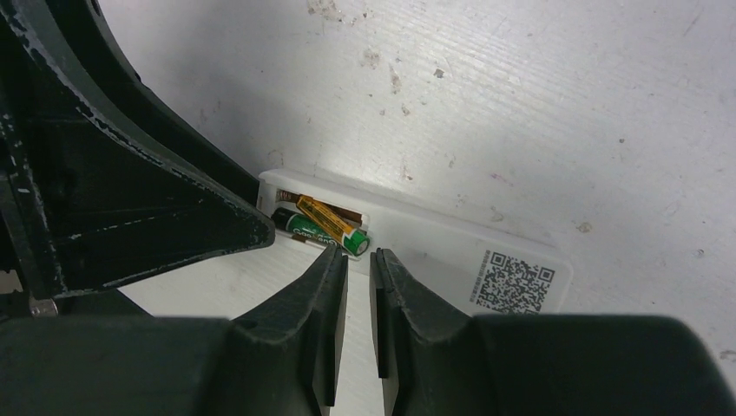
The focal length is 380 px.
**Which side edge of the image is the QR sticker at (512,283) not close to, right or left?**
left

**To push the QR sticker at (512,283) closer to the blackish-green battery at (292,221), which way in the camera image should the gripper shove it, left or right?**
left

